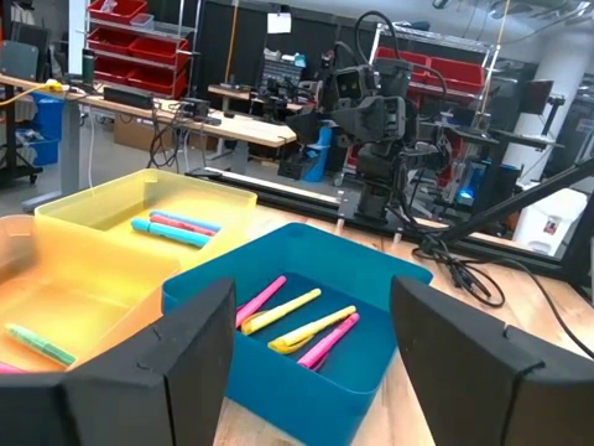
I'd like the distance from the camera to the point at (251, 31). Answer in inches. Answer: It's about 184.2 in away.
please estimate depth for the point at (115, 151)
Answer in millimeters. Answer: 3854 mm, roughly.
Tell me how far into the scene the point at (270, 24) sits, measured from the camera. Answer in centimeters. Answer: 462.8 cm from the camera.
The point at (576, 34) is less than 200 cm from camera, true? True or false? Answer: false
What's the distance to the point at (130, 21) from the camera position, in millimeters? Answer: Around 4432 mm.
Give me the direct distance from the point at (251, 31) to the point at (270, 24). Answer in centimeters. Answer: Just about 23.4 cm.
